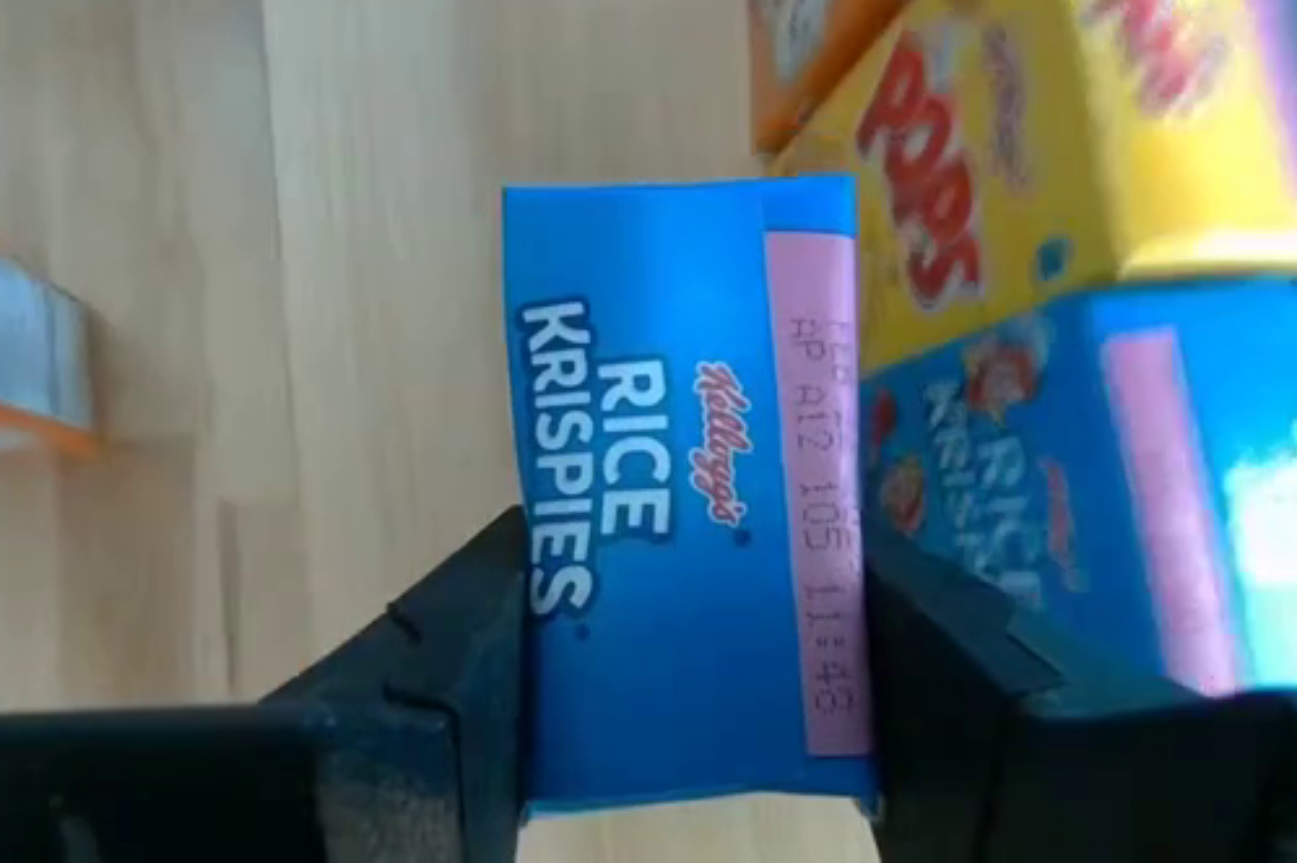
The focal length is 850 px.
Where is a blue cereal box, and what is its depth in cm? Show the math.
Pixel: (679, 287)
Edges: (677, 187), (699, 795)
Size in the image = √((699 - 677)² + (795 - 187)²) = 608 px
Actual size ≈ 6.3 cm
Distance = focal length · actual size / size in the image = 850 · 6.3 / 608 = 8.8 cm
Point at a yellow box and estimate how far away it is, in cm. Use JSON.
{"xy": [1061, 120], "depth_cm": 13.4}
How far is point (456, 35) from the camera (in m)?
0.246
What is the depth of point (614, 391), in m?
0.089
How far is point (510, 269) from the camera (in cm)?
9.2
